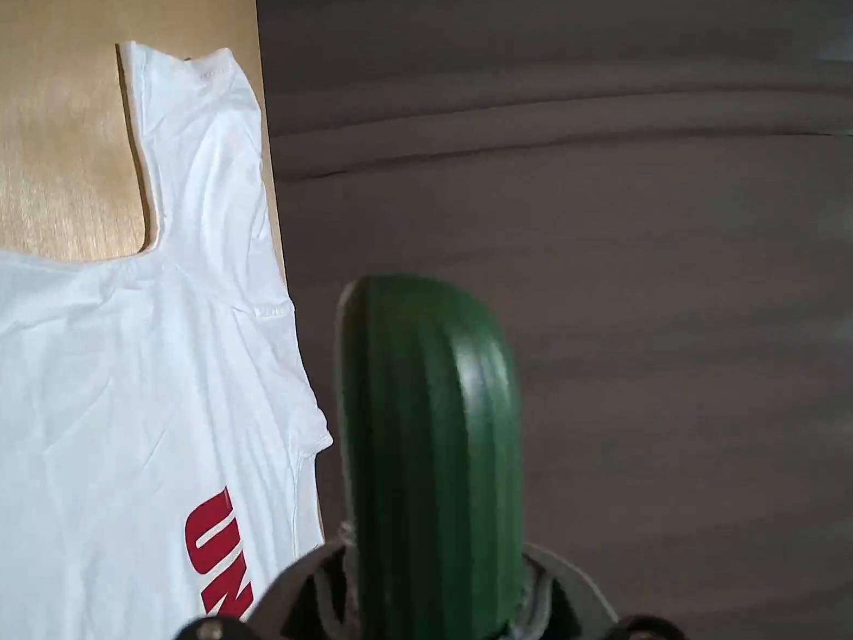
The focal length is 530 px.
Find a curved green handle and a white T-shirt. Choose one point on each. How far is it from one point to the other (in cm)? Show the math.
Curved green handle: at (426, 378), depth ~ 7.7 cm
White T-shirt: at (31, 464), depth ~ 16.8 cm
Difference in the image plane ~ 14.6 cm
Depth difference = 16.8 - 7.7 = 9.1 cm
Distance = sqrt(difference in the image plane**2 + depth difference**2) = sqrt(14.6**2 + 9.1**2) = 17.2 cm
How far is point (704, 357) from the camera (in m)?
1.069
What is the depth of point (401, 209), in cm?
103.2
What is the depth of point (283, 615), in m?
0.087
